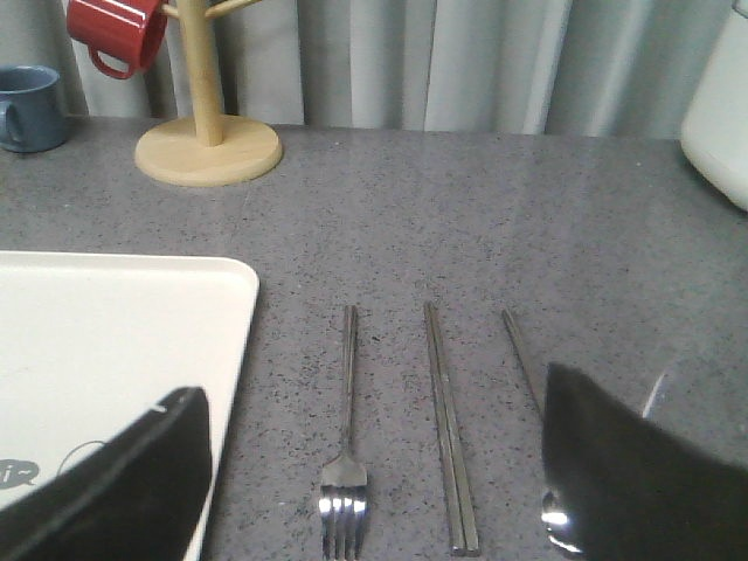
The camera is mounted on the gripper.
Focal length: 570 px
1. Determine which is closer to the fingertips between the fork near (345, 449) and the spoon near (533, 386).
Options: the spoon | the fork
the fork
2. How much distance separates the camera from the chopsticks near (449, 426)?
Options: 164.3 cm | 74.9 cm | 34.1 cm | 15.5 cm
34.1 cm
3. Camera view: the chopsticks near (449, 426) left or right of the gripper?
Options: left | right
right
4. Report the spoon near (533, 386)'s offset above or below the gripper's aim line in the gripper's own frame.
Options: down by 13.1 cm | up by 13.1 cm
down by 13.1 cm
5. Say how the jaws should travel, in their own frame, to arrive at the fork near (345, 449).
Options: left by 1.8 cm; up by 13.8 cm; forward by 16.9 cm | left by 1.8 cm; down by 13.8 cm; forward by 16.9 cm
left by 1.8 cm; down by 13.8 cm; forward by 16.9 cm
